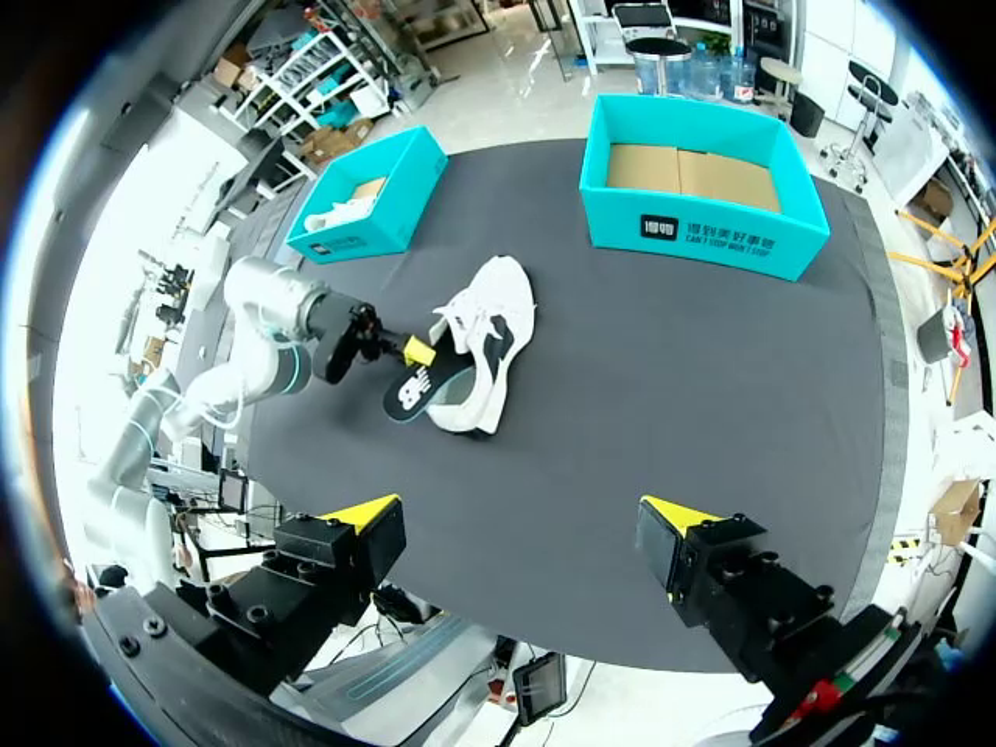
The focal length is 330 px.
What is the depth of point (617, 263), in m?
0.491
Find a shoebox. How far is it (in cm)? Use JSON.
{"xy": [406, 159], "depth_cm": 55.6}
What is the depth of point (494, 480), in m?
0.477
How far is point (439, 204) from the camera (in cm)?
65.0
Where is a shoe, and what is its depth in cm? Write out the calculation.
Location: (489, 319)
Edges: (433, 326), (514, 357)
Apparent span = sqrt((514 - 433)**2 + (357 - 326)**2) = 87 px
Real span ~ 12.8 cm
Distance from the camera = focal length * real span / apparent span = 330 * 12.8 / 87 = 48.6 cm
